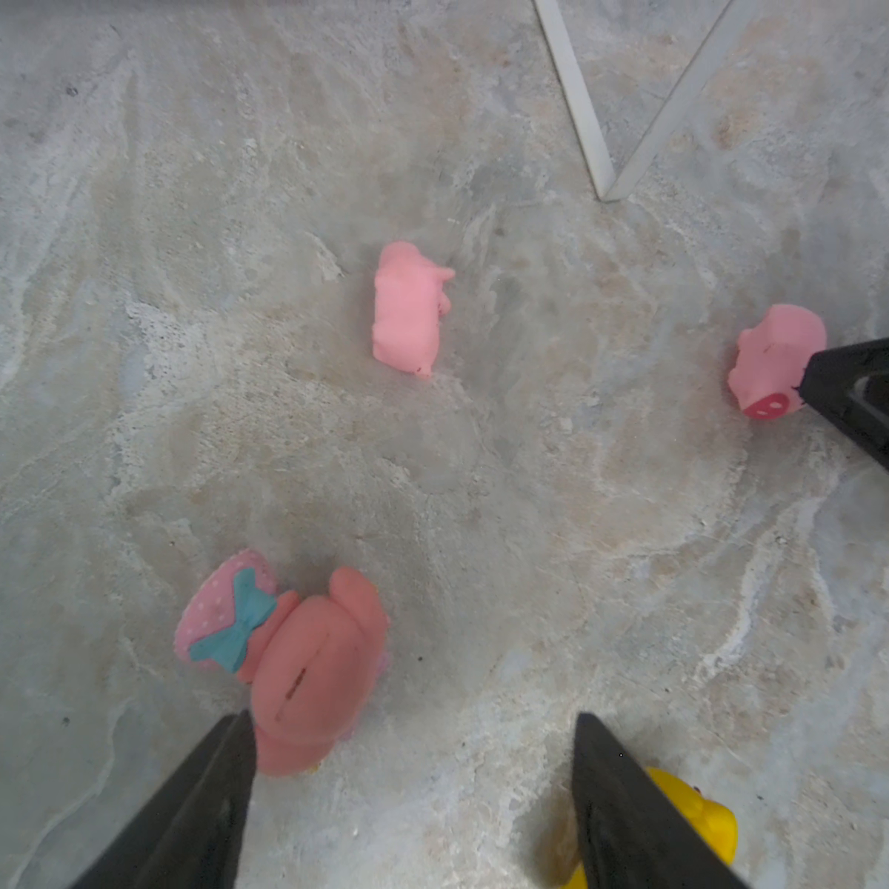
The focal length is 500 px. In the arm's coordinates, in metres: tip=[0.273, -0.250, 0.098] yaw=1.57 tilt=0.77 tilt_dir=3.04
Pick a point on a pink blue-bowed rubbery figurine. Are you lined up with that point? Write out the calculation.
Pink blue-bowed rubbery figurine: pixel (304, 650)
Spot straight below the gripper: (388, 679)
Gap right in the picture ~ -0.026 m
Gap up in the picture ~ 0.012 m
Picture right, in the arm's axes = (cos(yaw), sin(yaw)) = (cos(1.57), sin(1.57)) = (0.001, 1.000)
Picture up, in the arm's axes = (-sin(yaw), cos(yaw)) = (-1.000, 0.001)
Move = gap right * picture right + gap up * picture up = -0.026 * (0.001, 1.000) + 0.012 * (-1.000, 0.001) = (-0.012, -0.026) m
Goal = tip + move = (0.273, -0.250) + (-0.012, -0.026) = (0.261, -0.276) m
Length of the move = sqrt((-0.012)**2 + (-0.026)**2) = 0.029 m
Lined up (within 0.02 m)? 0.029 >= 0.02, so no
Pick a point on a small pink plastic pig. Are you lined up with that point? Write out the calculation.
Small pink plastic pig: pixel (784, 341)
Spot straight below the gripper: (388, 679)
Gap right in the picture ~ 0.153 m
Gap up in the picture ~ 0.118 m
Picture right, in the arm's axes = (cos(yaw), sin(yaw)) = (cos(1.57), sin(1.57)) = (0.001, 1.000)
Picture up, in the arm's axes = (-sin(yaw), cos(yaw)) = (-1.000, 0.001)
Move = gap right * picture right + gap up * picture up = 0.153 * (0.001, 1.000) + 0.118 * (-1.000, 0.001) = (-0.118, 0.153) m
Goal = tip + move = (0.273, -0.250) + (-0.118, 0.153) = (0.155, -0.097) m
Length of the move = sqrt((-0.118)**2 + 0.153**2) = 0.193 m
Lined up (within 0.02 m)? 0.193 >= 0.02, so no
